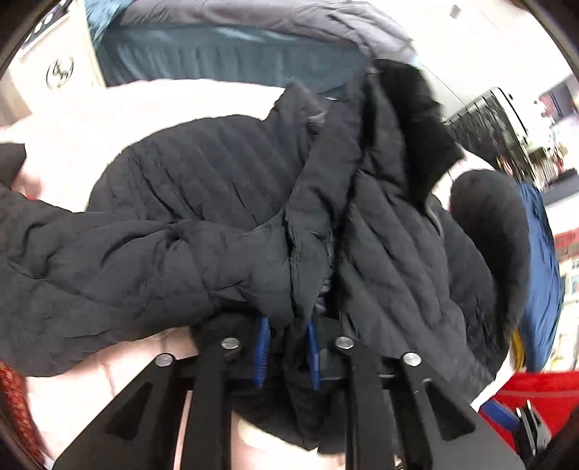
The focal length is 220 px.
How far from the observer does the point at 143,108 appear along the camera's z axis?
0.756ft

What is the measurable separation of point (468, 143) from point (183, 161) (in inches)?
52.03

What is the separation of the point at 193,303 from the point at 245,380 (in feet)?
0.188

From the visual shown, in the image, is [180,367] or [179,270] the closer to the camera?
[180,367]

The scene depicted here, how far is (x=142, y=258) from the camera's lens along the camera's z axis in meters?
0.102

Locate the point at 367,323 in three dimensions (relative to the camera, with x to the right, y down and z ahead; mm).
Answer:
(44, 45, 113)

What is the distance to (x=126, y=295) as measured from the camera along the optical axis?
92 millimetres

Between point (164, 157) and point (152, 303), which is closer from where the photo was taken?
point (152, 303)

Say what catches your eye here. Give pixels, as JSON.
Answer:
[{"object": "jacket", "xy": [217, 203]}]

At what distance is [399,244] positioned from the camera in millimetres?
128

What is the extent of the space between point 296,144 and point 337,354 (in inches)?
6.60

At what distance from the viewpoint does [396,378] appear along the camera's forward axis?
61 mm

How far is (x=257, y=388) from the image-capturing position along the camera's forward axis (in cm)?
6.2

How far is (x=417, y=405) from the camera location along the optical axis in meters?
0.042

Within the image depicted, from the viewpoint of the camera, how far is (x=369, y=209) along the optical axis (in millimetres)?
135

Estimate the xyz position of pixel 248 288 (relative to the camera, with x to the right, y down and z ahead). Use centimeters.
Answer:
(-2.0, 2.2, 10.4)

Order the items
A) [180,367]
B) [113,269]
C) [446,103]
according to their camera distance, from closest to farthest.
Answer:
[180,367] < [113,269] < [446,103]
